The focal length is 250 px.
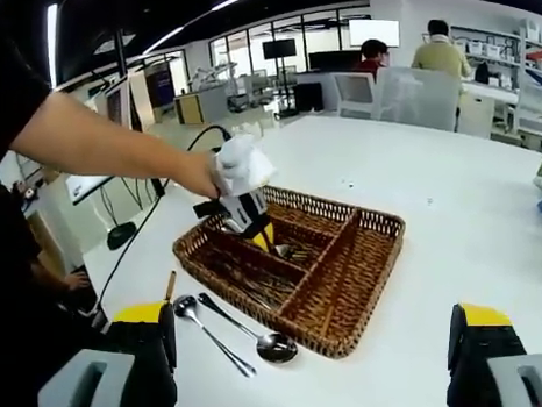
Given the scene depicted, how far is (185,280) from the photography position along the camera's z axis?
430 millimetres

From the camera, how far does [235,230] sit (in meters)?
0.381

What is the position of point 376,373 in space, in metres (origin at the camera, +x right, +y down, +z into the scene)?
(0.119, 0.212, 0.227)

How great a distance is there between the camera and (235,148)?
0.300 m

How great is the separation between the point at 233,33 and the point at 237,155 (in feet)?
22.421

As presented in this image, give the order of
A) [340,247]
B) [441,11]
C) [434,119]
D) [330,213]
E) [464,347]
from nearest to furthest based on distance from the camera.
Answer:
[464,347] < [340,247] < [330,213] < [434,119] < [441,11]

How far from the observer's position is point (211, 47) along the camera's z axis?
19.097ft

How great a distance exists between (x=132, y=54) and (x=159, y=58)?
93.9 centimetres

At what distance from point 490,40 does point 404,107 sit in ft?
14.027

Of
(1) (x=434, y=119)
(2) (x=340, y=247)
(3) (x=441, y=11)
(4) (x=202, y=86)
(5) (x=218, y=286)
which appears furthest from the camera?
(4) (x=202, y=86)

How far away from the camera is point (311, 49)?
16.332 feet

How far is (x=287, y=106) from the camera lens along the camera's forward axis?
4.737 m

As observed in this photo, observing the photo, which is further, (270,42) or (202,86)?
(202,86)

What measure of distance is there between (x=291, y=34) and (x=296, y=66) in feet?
2.968

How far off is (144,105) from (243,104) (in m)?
2.855

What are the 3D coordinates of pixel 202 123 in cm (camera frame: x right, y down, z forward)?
(-148.4, -166.4, 490.4)

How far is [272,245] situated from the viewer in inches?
16.90

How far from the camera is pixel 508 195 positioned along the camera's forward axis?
0.430 metres

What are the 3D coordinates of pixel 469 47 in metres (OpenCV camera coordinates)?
(3.520, -2.947, 2.704)

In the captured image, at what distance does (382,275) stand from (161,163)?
35.0cm

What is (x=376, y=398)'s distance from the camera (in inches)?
7.85

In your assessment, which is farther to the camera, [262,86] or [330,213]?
[262,86]

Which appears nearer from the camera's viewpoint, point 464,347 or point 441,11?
point 464,347
